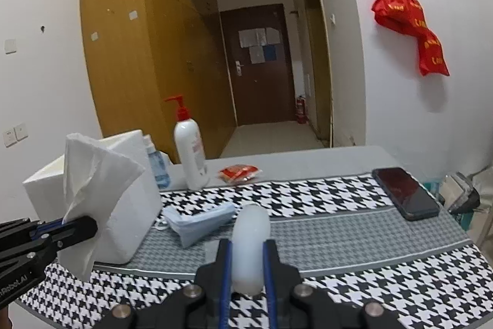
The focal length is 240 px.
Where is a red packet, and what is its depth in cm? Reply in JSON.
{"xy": [238, 172], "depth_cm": 48.0}
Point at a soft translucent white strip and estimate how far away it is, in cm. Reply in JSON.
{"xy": [251, 246], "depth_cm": 12.2}
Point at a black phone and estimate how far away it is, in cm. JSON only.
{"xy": [405, 193], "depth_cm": 34.1}
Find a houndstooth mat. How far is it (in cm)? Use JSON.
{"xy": [380, 231], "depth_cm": 29.4}
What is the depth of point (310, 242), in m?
0.306
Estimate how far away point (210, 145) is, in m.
2.436
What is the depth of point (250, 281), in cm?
11.3
